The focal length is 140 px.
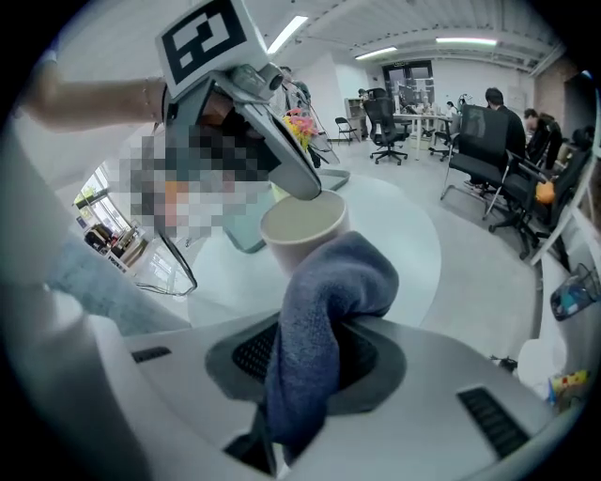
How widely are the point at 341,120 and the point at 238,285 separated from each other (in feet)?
13.534

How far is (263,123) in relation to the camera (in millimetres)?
81

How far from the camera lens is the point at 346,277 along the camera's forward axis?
8.3cm

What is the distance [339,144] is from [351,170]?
2052mm

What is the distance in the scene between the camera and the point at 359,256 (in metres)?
0.097

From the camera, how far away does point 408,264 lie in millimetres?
154

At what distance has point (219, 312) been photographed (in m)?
0.175

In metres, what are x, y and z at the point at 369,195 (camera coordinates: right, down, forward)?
(0.138, -0.090, 0.276)

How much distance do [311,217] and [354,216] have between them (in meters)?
0.131

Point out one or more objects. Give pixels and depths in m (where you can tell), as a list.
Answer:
- mug [302, 227]
- cloth [333, 283]: 0.079 m

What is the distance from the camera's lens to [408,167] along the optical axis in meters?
1.658

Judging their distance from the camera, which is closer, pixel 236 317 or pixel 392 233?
pixel 236 317

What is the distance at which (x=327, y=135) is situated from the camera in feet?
11.887

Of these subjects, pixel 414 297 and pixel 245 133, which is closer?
pixel 245 133

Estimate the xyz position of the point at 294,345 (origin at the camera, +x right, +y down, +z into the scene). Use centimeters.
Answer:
(-0.5, 5.3, 6.1)

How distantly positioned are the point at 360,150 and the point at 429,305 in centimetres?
334.5

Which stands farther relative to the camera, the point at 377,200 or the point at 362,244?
the point at 377,200

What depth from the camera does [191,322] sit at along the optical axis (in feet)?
0.563
